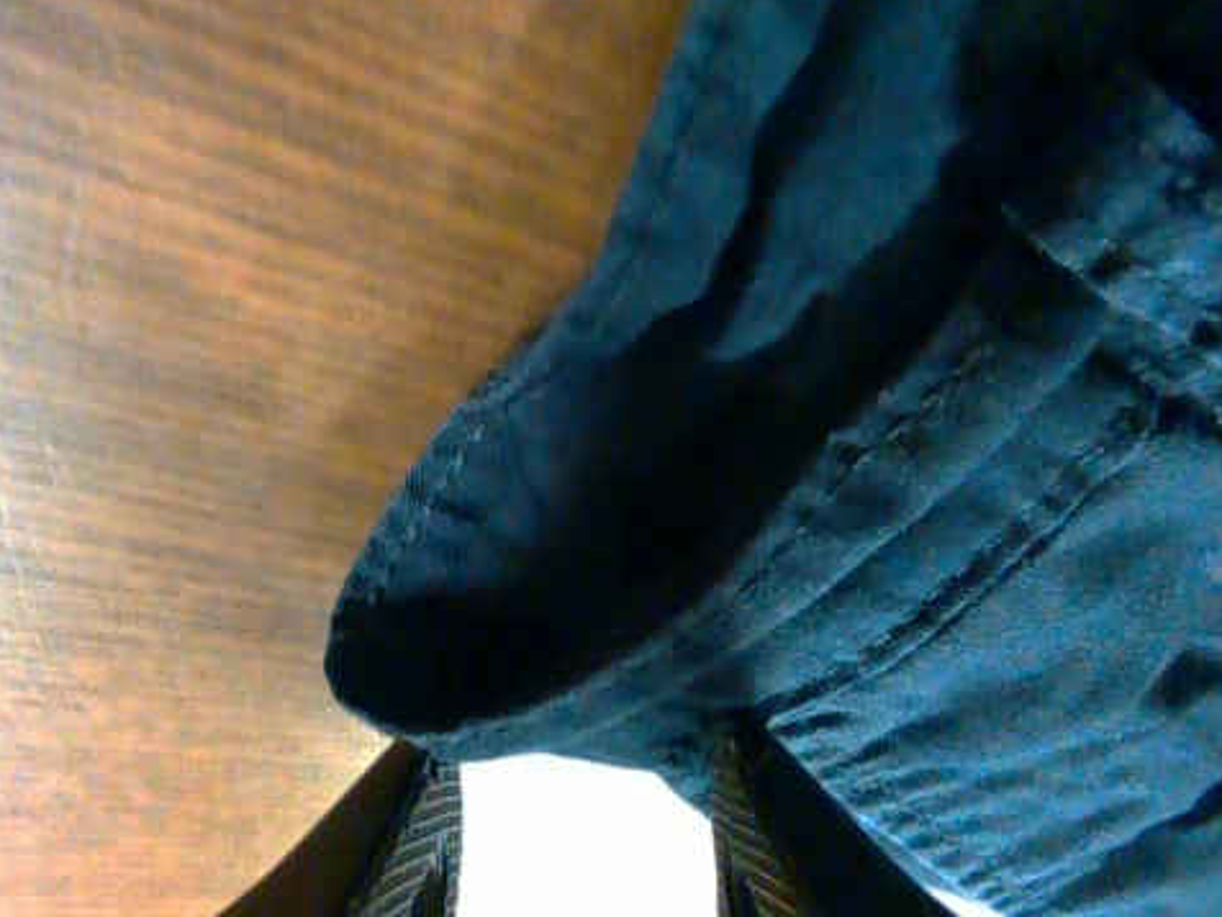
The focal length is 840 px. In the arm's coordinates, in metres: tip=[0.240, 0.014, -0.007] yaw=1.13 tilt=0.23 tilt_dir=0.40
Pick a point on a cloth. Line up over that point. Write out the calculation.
Cloth: pixel (917, 481)
Spot straight below the gripper: (583, 749)
Offset right in the image ≈ 0.033 m
Offset up in the image ≈ 0.034 m
Image right, in the arm's axes = (cos(yaw), sin(yaw)) = (cos(1.13), sin(1.13)) = (0.427, 0.904)
Image up, in the arm's axes = (-sin(yaw), cos(yaw)) = (-0.904, 0.427)
Move = offset right · image right + offset up · image up = 0.033 · (0.427, 0.904) + 0.034 · (-0.904, 0.427) = (-0.017, 0.044) m
New position = tip + move = (0.240, 0.014) + (-0.017, 0.044) = (0.223, 0.058) m
Length of the move = √((-0.017)² + 0.044²) = 0.047 m
Lined up to begin with (within 0.02 m)? 0.047 ≥ 0.02, so no
